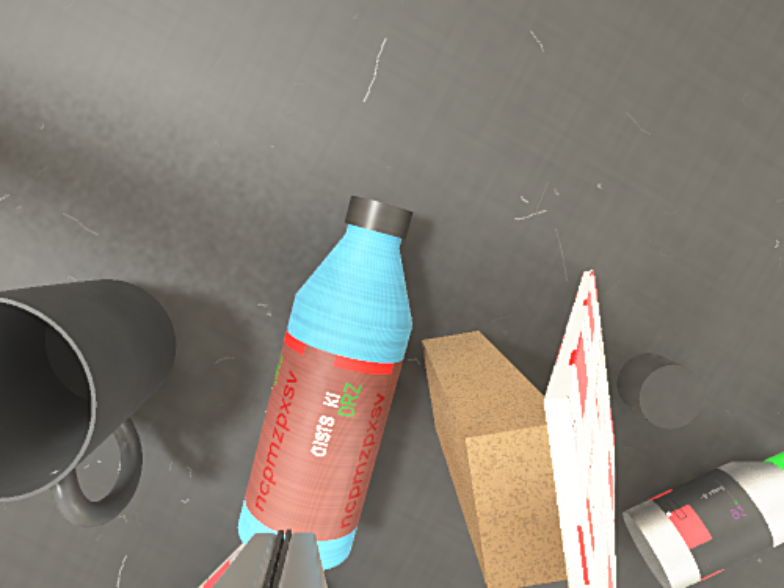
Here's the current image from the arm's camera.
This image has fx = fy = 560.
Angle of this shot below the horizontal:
82 degrees
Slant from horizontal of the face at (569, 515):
25 degrees
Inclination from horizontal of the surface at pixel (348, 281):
29 degrees
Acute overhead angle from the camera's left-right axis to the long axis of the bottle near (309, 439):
75 degrees
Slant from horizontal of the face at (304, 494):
2 degrees
